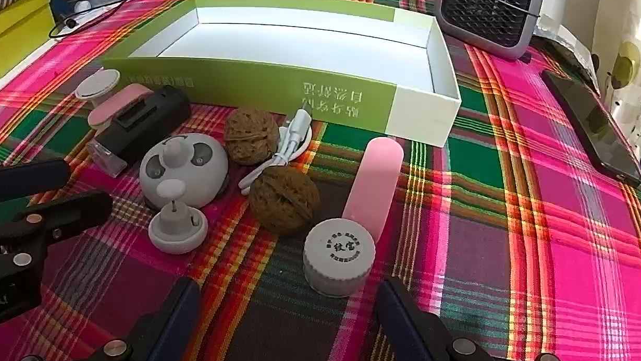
Prompt: Splitting the image down the middle, would the left piece hold less or more of the grey dome than the right piece?
Response: More

Prompt: If the grey dome rolls and bumps the grey ribbed cap near 339,256, does the grey ribbed cap near 339,256 get pushed right or left as the camera sees it?
Response: Right

